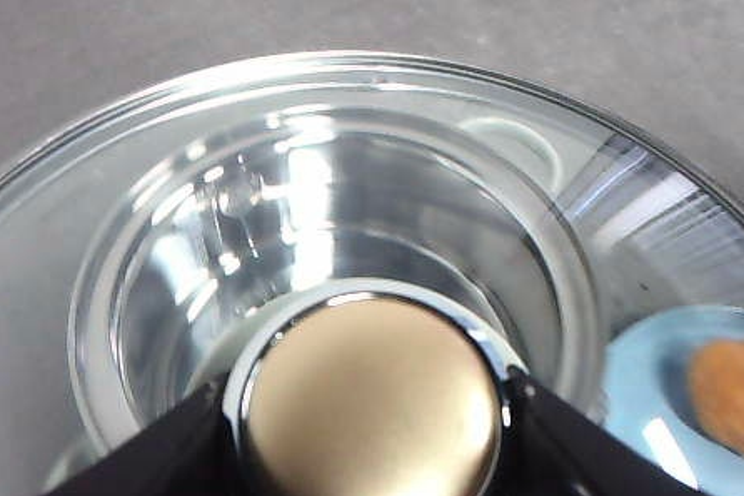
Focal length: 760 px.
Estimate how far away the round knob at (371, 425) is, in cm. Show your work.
Real size ≈ 3.6 cm
Edges: (251, 441), (499, 408)
Size in pixels = √((499 − 251)² + (441 − 408)²) = 250 px
Depth = focal length × real size / size in pixels = 760 × 3.6 / 250 = 10.9 cm
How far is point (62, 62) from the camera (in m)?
0.623
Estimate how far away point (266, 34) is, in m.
0.648
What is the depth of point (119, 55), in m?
0.629
